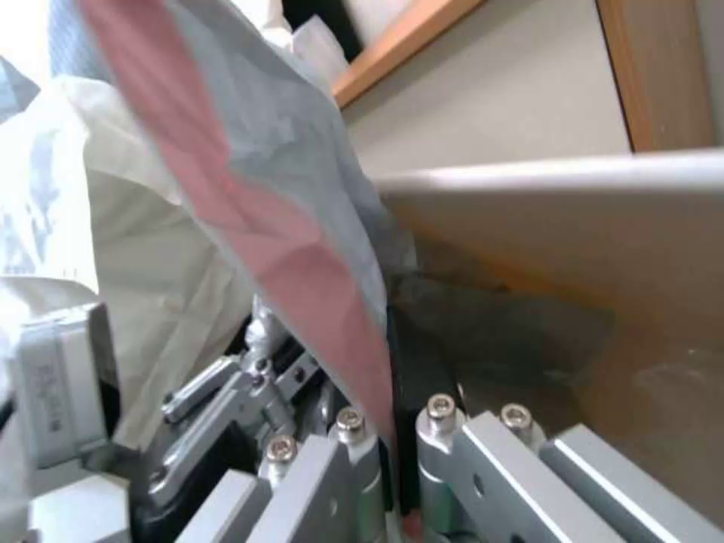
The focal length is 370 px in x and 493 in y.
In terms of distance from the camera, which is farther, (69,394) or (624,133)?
(624,133)

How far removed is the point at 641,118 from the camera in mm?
276

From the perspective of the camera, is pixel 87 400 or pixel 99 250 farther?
pixel 99 250

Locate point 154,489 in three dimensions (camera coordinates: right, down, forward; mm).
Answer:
(-72, 55, 124)

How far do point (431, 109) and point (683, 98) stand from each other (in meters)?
0.282

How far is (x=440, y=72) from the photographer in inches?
12.51

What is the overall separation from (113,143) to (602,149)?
43.3 cm

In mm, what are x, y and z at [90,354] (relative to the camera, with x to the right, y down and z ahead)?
(-98, 22, 129)

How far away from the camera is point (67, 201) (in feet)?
1.001

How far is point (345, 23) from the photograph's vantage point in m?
0.731

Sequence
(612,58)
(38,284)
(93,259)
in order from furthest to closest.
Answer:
(38,284) > (93,259) > (612,58)

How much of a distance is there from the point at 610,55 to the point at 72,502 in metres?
0.355

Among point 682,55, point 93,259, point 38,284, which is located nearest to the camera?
point 93,259

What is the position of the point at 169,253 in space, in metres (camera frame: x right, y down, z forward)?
(-0.223, -0.017, 0.416)

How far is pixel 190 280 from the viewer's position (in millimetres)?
435

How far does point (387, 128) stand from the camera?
379 mm

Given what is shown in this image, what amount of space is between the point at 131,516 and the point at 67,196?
10.72 inches

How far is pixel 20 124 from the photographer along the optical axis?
30.3 cm

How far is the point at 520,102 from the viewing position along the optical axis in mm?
302

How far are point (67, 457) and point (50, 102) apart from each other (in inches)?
11.00

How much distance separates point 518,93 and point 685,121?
0.230 meters

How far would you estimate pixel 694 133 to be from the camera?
1.402 feet

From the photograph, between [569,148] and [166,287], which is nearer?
[569,148]
